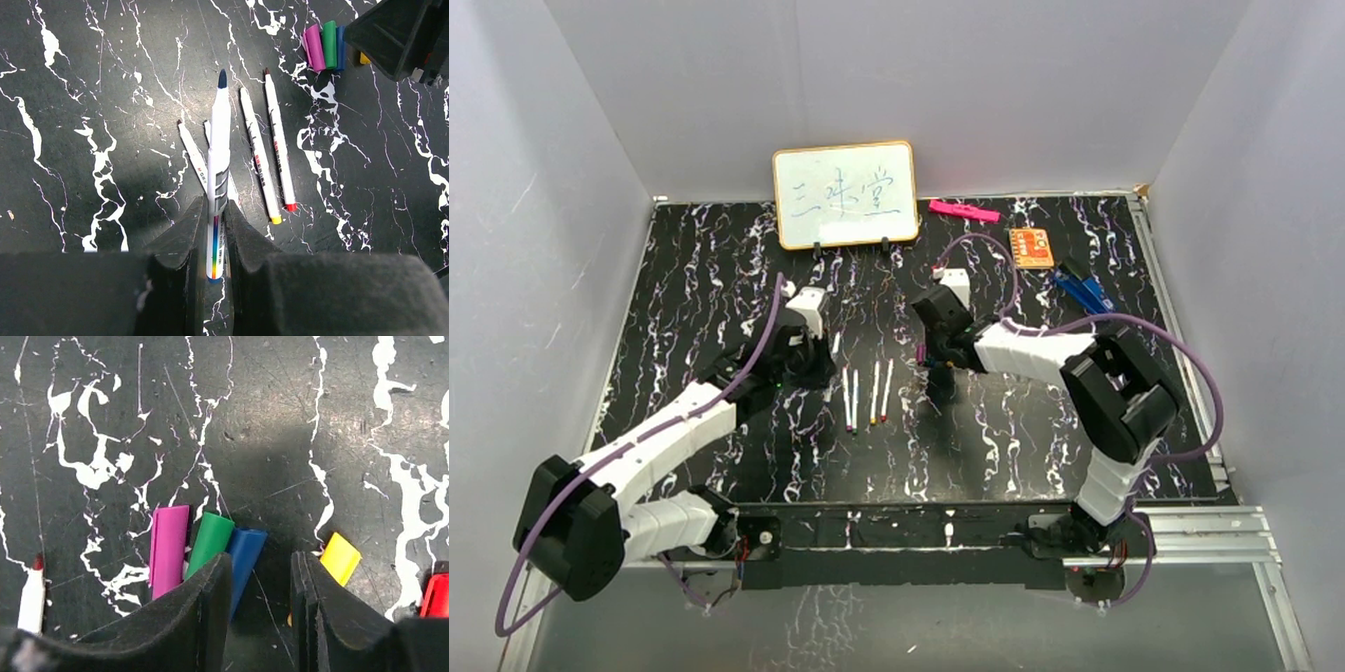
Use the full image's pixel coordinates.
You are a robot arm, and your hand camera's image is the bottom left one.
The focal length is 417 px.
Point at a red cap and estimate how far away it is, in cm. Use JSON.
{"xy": [445, 594], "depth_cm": 16.2}
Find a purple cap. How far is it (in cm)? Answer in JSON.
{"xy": [168, 552], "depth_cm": 16.1}
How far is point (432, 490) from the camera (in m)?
0.16
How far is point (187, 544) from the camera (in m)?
0.17
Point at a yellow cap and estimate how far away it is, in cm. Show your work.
Location: (341, 558)
Endpoints: (323, 550), (356, 568)
Size in the image = sqrt((356 - 323)^2 + (568 - 550)^2) = 38 px
Physical size ≈ 1.5 cm
Depth = focal length * physical size / size in the image = 417 * 1.5 / 38 = 16.5 cm
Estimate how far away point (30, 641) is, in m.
0.03
